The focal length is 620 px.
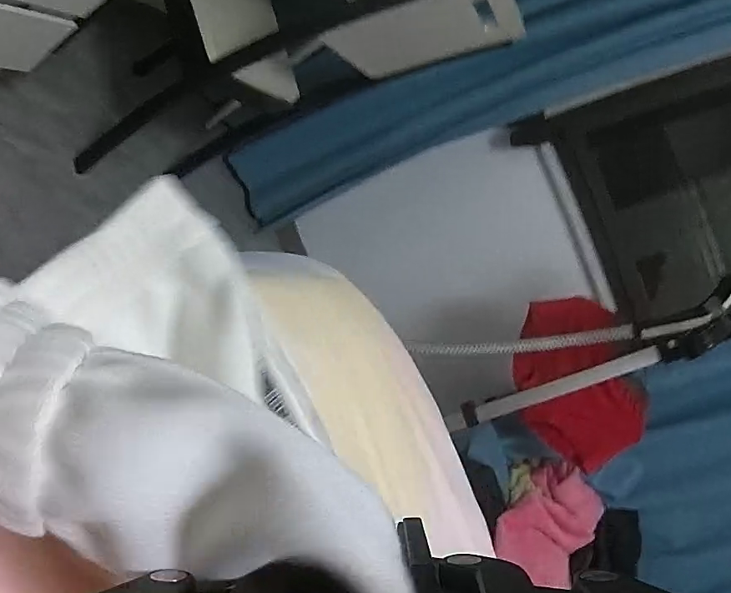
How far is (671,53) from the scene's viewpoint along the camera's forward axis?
167.3cm

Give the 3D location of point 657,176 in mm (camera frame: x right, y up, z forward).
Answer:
(937, 411, 1883)

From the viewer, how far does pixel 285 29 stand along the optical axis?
121.7 centimetres

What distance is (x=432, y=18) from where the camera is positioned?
1.253m

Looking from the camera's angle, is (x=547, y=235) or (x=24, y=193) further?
(x=547, y=235)

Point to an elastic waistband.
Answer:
(17, 414)

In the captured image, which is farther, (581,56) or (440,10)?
(581,56)

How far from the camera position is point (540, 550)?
149.9cm

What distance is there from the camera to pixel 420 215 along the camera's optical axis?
6.786 ft

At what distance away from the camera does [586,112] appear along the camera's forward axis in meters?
1.914

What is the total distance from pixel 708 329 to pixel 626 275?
0.705 m

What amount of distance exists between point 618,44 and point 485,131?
520 mm

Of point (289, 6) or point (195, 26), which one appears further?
point (289, 6)

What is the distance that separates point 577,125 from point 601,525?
1.266 m

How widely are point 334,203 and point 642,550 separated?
61.62 inches

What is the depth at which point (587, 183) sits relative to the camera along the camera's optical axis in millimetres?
1942

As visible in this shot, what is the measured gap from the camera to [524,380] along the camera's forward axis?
1.583 metres

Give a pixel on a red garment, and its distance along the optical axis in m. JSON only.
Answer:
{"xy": [592, 422], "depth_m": 1.505}

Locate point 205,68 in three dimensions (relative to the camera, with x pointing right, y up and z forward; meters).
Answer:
(-0.336, 0.487, 1.252)
